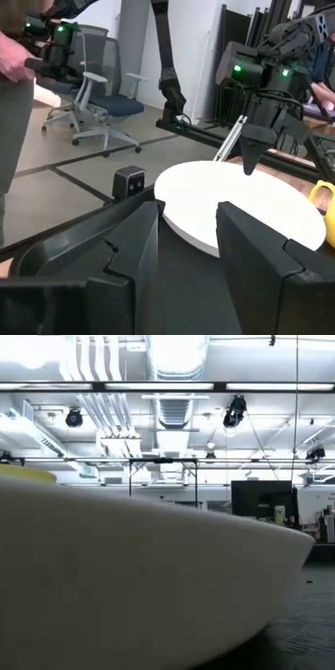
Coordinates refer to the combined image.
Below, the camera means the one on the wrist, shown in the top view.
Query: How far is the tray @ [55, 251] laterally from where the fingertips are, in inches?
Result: Best guess: 5.2in left.
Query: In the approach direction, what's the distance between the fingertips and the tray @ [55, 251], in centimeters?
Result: Still 18.6cm.
